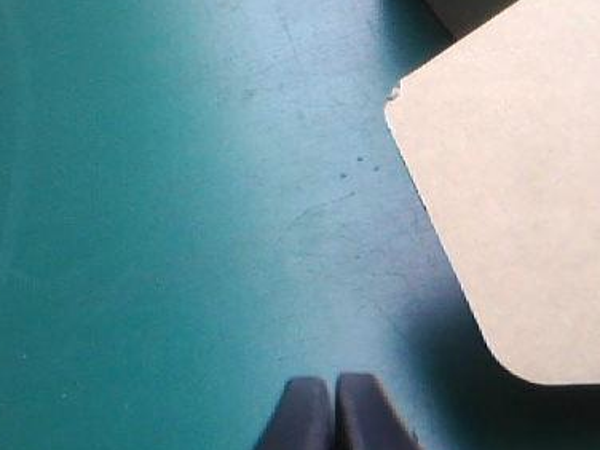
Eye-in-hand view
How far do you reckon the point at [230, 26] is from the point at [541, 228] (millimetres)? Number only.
268
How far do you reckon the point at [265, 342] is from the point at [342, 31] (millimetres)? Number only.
203
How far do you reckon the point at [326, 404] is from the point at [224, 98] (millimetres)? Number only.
338
